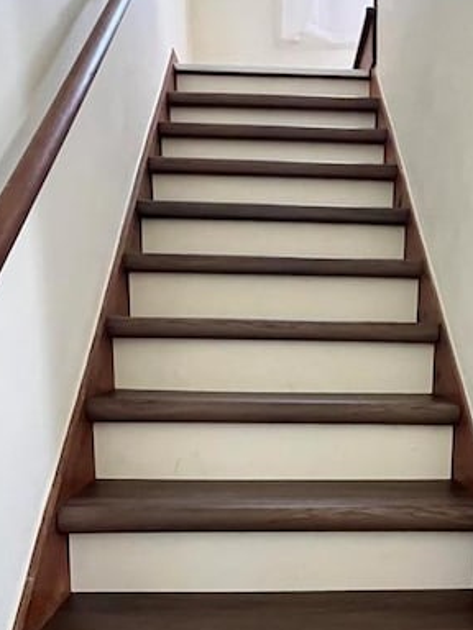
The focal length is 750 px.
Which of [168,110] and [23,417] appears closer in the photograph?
[23,417]

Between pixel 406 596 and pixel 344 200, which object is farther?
pixel 344 200

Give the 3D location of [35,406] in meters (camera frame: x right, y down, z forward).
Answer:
(-0.35, 0.17, 1.36)

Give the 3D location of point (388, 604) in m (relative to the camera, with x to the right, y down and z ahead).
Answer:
(0.28, 0.53, 1.31)

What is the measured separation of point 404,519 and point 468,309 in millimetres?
509

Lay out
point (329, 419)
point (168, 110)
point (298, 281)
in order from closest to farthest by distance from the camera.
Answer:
1. point (329, 419)
2. point (298, 281)
3. point (168, 110)

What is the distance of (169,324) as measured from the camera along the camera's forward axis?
5.99 feet

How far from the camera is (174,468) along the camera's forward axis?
1615mm

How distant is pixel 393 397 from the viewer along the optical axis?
5.74 feet

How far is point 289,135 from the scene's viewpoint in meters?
2.67

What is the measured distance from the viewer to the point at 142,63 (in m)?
2.60

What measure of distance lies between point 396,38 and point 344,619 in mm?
2106

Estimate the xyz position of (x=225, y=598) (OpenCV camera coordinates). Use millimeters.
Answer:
(-21, 532, 1357)

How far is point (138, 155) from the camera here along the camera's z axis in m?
2.43

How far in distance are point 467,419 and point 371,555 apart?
37 cm

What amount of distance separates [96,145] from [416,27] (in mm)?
1071

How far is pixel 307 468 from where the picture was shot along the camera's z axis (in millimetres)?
1599

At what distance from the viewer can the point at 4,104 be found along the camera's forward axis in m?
1.29

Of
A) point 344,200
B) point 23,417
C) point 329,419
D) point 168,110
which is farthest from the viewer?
point 168,110

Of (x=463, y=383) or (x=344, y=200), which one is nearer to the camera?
(x=463, y=383)

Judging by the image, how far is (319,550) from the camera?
4.54 ft

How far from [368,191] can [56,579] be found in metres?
1.62

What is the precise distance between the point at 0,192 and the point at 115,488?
2.16 feet
